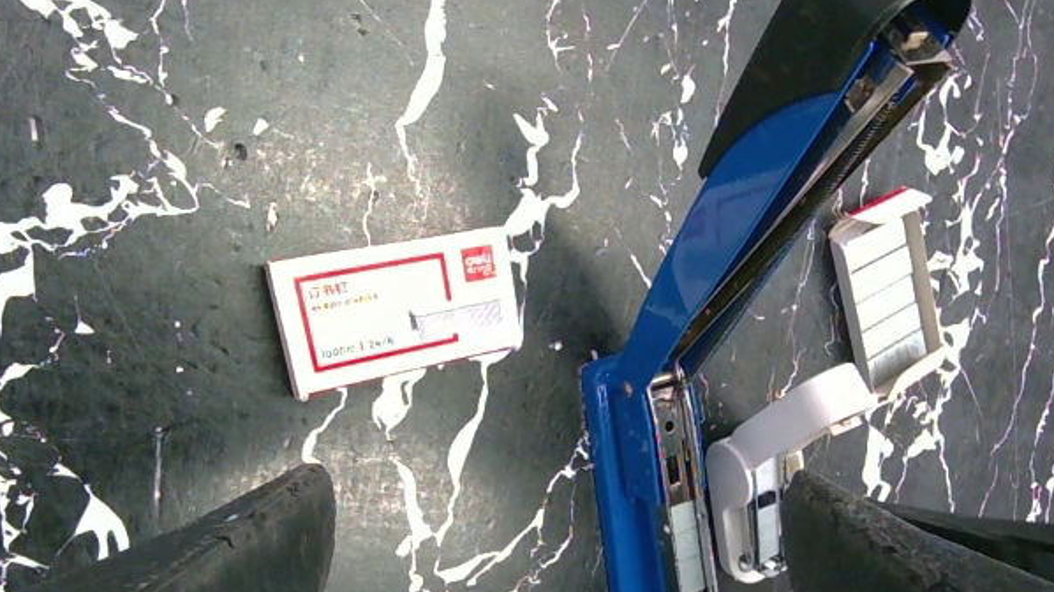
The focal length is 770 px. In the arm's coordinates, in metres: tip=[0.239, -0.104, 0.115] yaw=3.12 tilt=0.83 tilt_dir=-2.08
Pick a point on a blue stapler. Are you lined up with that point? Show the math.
Blue stapler: pixel (848, 62)
Going straight down, the gripper lands at: (408, 403)
Offset right in the image ≈ 0.052 m
Offset up in the image ≈ 0.081 m
Image right, in the arm's axes = (cos(yaw), sin(yaw)) = (cos(3.12), sin(3.12)) = (-1.000, 0.022)
Image up, in the arm's axes = (-sin(yaw), cos(yaw)) = (-0.022, -1.000)
Move = offset right × image right + offset up × image up = 0.052 × (-1.000, 0.022) + 0.081 × (-0.022, -1.000) = (-0.054, -0.080) m
Goal = tip + move = (0.239, -0.104) + (-0.054, -0.080) = (0.185, -0.184) m
Distance to move = √((-0.054)² + (-0.080)²) = 0.097 m
Lined up (within 0.02 m)? 0.097 ≥ 0.02, so no
